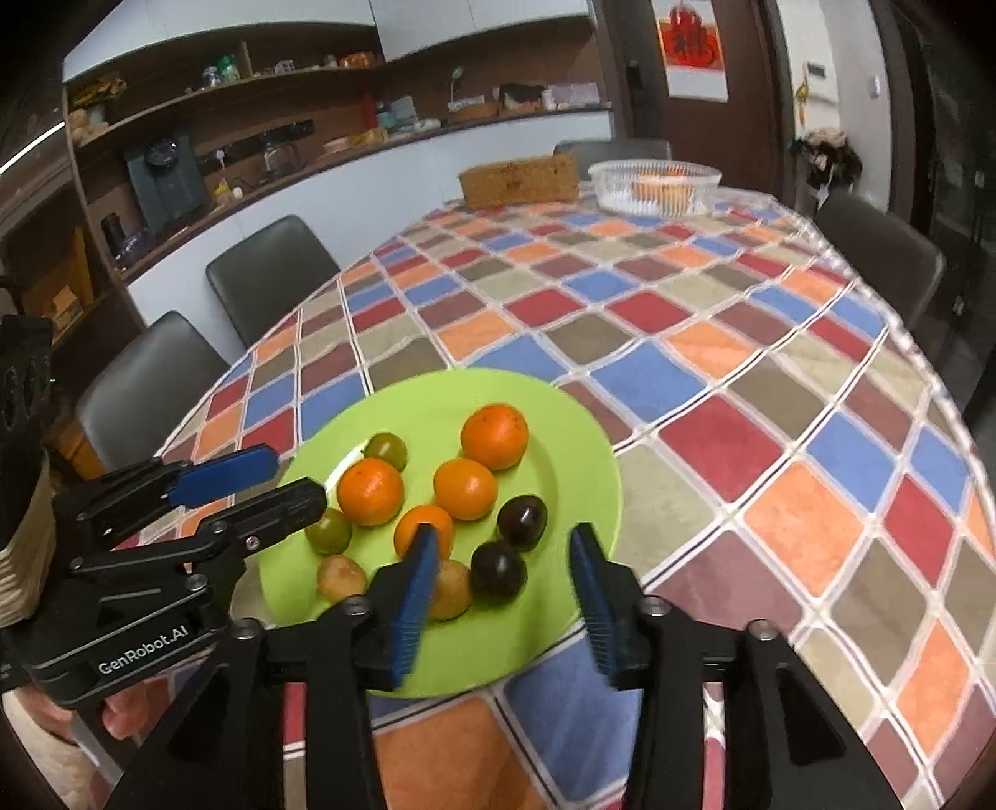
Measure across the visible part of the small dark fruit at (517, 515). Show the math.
Actual size ≈ 2.4 cm
Edge pixels: (503, 504), (542, 534)
Size in the image = sqrt((542 - 503)^2 + (534 - 504)^2) = 49 px
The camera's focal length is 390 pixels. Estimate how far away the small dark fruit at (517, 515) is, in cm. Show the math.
Distance = focal length * actual size / size in the image = 390 * 2.4 / 49 = 19.1 cm
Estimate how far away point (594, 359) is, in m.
0.296
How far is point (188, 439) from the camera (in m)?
0.355
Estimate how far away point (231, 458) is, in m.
0.144
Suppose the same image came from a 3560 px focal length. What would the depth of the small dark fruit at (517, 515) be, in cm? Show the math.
Distance = focal length * actual size / size in the image = 3560 * 2.4 / 49 = 174.4 cm
